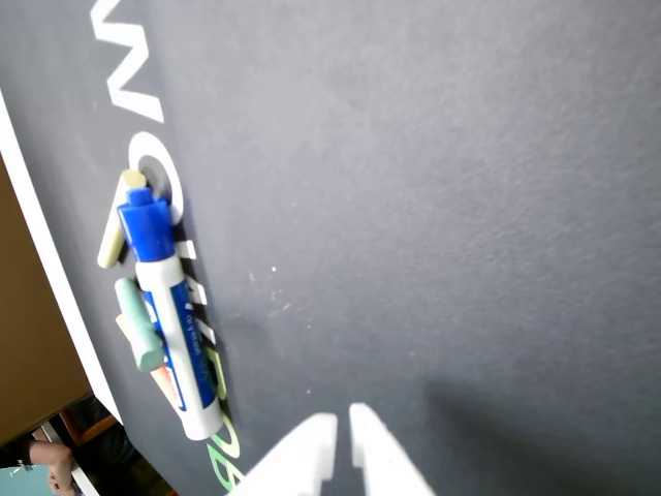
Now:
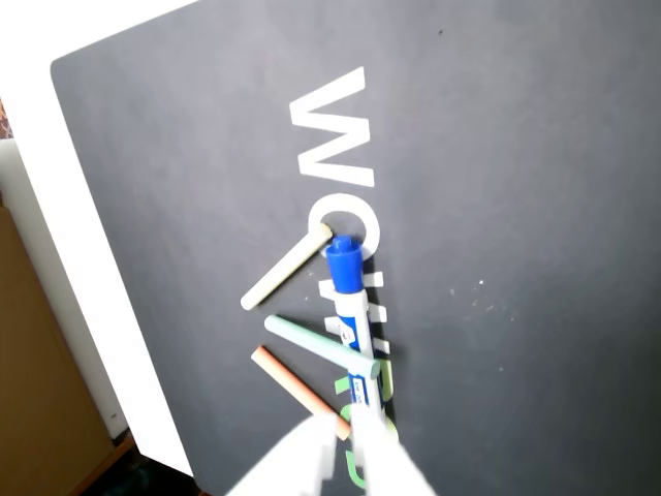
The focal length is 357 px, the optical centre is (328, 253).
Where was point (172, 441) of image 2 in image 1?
[108, 392]
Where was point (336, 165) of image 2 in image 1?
[133, 93]
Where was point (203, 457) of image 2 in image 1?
[123, 413]
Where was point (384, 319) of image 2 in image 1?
[205, 301]
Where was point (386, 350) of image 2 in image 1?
[212, 340]
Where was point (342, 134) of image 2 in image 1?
[130, 49]
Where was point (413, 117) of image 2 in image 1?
[177, 18]
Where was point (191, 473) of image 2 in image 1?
[120, 426]
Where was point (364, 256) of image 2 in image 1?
[174, 218]
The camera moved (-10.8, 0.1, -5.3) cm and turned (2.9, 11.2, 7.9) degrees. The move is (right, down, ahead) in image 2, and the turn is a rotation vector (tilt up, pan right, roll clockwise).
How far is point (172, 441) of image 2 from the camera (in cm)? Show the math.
Match in image 1: (108, 392)
Lens distortion: small
Without the rotation = (108, 392) rotated by (-2.9, -11.2, -7.9) degrees = (18, 477)
Disparity in x = 18 - 172 = -154 px
Pixels from centre = 18 - 328 = -310 px
Depth = (focal length × move right - pixels from centre × move ahead) / disparity = (357 × (-10.8) - (-310) × (-5.3)) / (-154) = (-3855.6 - 1643) / (-154) = -5498.6 / (-154) = 35.7 cm
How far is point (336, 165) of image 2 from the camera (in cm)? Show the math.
Match in image 1: (133, 93)
Lens distortion: small
Without the rotation = (133, 93) rotated by (-2.9, -11.2, -7.9) degrees = (13, 129)
Disparity in x = 13 - 336 = -323 px
Pixels from centre = 13 - 328 = -315 px
Depth = (focal length × move right - pixels from centre × move ahead) / disparity = (357 × (-10.8) - (-315) × (-5.3)) / (-323) = (-3855.6 - 1669.5) / (-323) = -5525.1 / (-323) = 17.1 cm
